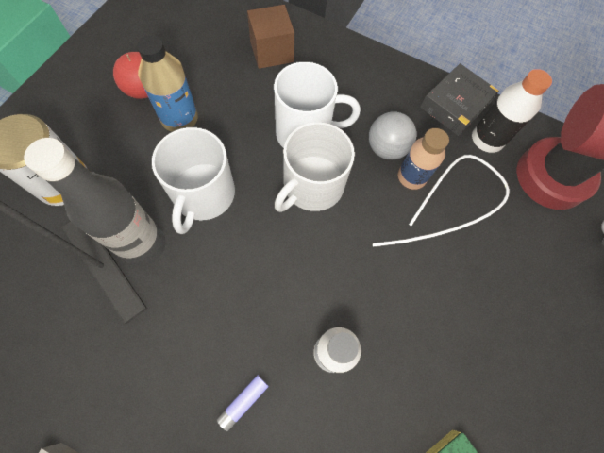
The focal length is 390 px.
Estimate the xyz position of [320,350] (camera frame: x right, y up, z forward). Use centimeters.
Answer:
(2.0, -13.2, 41.9)

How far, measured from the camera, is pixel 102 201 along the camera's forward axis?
36.9 centimetres

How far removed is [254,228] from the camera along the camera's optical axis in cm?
54.0

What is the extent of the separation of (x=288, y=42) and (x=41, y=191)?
15.83 inches

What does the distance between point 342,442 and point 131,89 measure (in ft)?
1.786

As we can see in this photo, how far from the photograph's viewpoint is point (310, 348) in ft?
1.600

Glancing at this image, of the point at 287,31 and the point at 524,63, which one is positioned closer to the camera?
the point at 287,31

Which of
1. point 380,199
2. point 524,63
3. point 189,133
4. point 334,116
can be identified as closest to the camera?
point 189,133

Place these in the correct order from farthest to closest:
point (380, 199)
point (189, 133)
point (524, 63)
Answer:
1. point (524, 63)
2. point (380, 199)
3. point (189, 133)

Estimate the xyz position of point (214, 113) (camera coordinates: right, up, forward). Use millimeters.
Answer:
(-134, 173, 603)

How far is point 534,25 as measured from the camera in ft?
5.767

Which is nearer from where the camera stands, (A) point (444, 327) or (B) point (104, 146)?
(A) point (444, 327)

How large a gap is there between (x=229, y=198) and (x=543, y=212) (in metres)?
0.448

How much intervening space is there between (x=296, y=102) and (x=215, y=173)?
0.531 feet

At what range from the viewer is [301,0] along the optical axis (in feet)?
4.499

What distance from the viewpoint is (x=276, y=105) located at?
20.43 inches

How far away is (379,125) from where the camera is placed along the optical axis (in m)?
0.540

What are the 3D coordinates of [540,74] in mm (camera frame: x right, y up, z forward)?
(296, 190, 489)

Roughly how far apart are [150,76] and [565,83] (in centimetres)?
178.5

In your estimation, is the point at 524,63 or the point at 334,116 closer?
the point at 334,116

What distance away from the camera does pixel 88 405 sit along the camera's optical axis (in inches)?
17.92

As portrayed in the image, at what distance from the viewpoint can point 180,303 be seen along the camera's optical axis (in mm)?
500

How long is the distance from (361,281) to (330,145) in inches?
7.46
